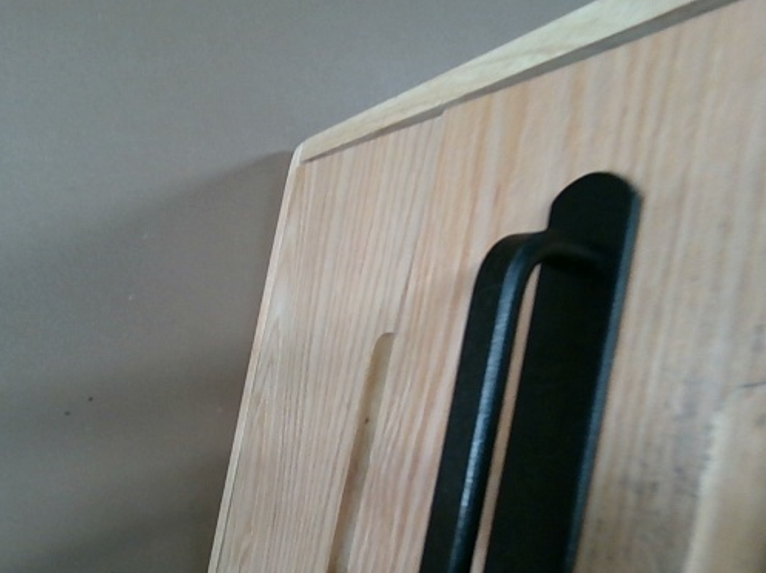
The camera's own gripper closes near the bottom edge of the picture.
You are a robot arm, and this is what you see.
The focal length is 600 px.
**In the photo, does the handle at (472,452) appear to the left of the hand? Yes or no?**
No.

